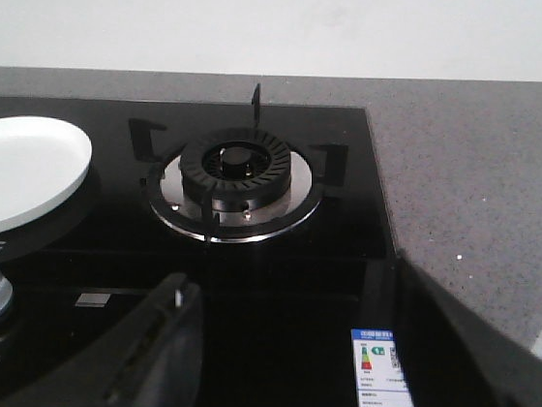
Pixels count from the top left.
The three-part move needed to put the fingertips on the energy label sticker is 6.0 centimetres right, 16.7 centimetres down and 16.0 centimetres forward.
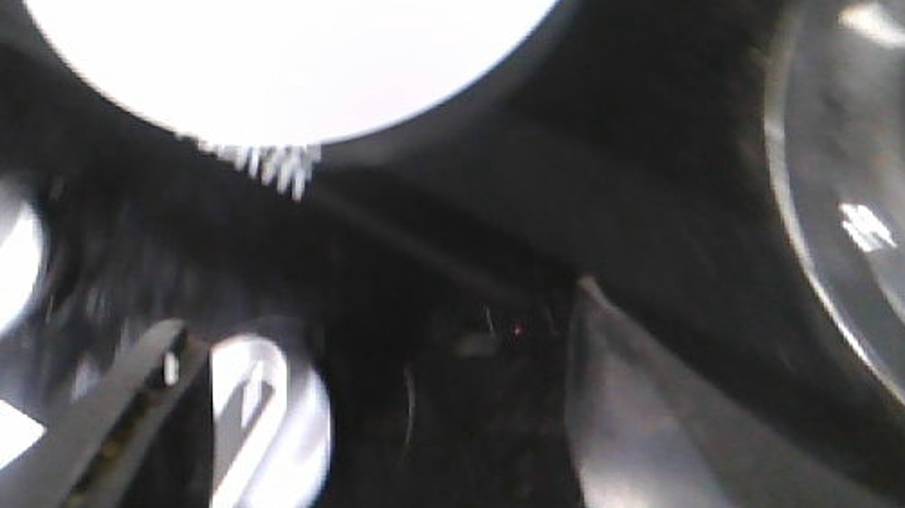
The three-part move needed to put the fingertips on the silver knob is 2.9 centimetres left, 6.5 centimetres down and 7.0 centimetres forward.
